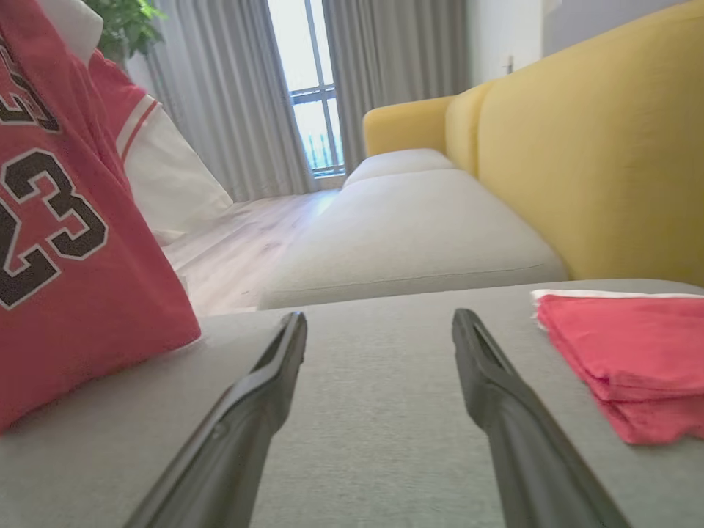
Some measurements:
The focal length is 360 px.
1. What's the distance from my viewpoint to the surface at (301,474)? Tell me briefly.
Maybe 219 millimeters.
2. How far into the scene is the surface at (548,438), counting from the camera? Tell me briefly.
Estimated at 61 millimeters.
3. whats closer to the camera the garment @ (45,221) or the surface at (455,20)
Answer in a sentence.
Pretty sure it's the garment @ (45,221).
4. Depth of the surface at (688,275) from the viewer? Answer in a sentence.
It's about 484 millimeters away.
